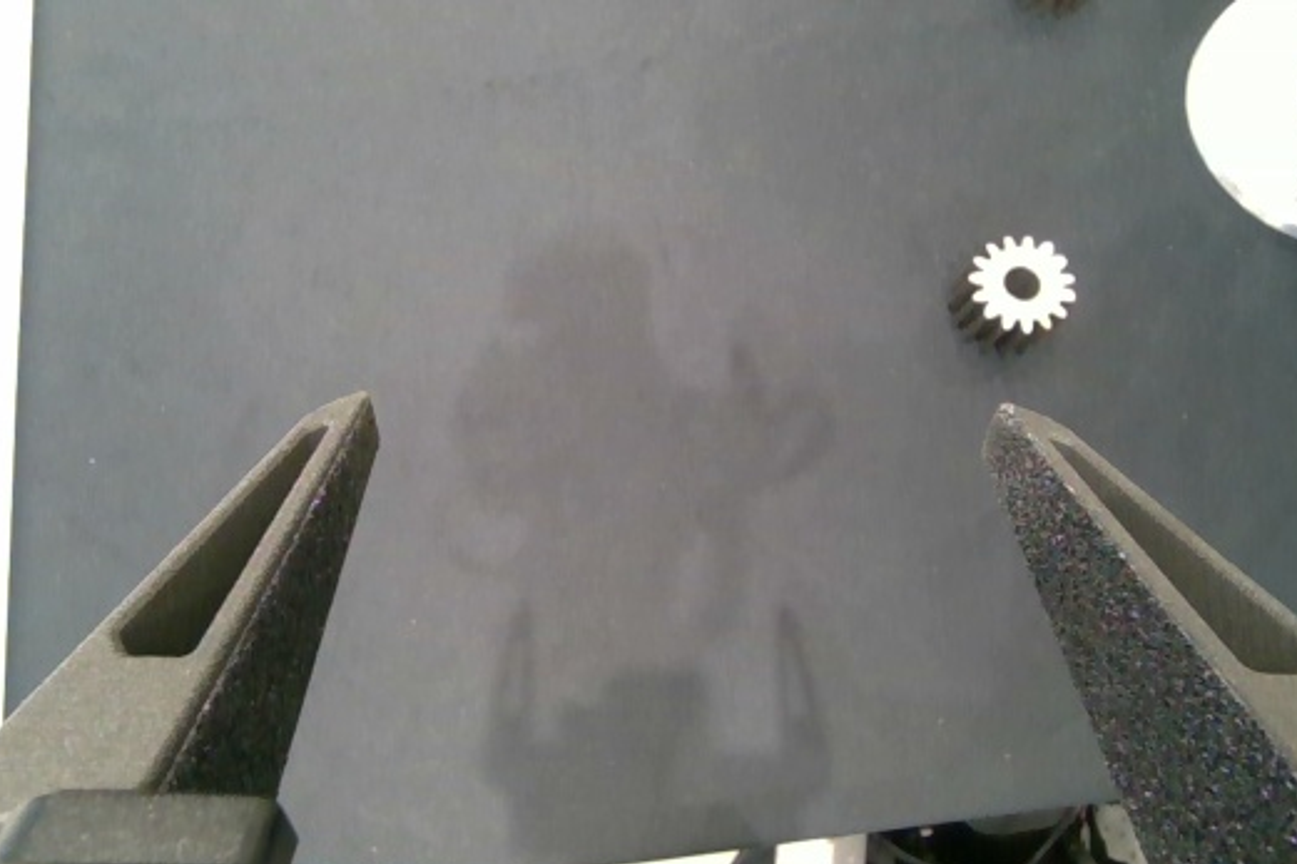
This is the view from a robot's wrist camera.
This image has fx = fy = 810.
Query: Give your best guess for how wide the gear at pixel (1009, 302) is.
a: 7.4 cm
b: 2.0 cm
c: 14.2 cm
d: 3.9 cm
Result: d
